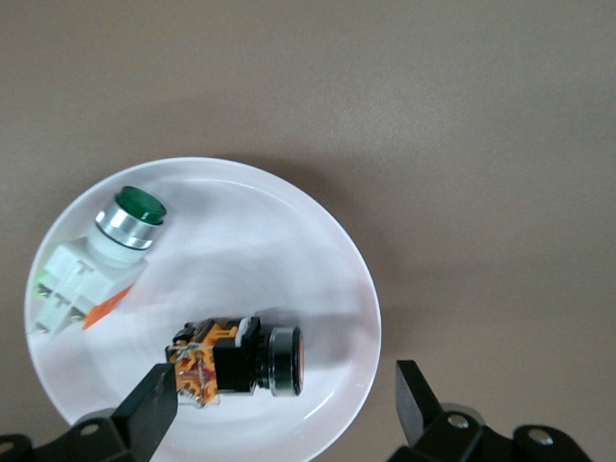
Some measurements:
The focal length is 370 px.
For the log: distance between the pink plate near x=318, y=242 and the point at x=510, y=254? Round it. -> 11 centimeters
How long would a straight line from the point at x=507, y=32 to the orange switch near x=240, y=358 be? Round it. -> 21 centimeters
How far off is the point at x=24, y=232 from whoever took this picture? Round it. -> 20 centimeters
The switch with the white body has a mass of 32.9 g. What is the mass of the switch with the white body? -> The switch with the white body has a mass of 32.9 g.
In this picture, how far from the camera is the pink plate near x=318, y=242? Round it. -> 20 centimeters
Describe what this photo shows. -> A round, pale plate sits on a plain brownish surface, with two push-button switches on it. One has a green cap and a white body, and the other has a black body with orange parts. Two black gripper fingers come in from the bottom edge.
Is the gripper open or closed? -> It is open.
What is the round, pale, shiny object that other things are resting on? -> A plate.
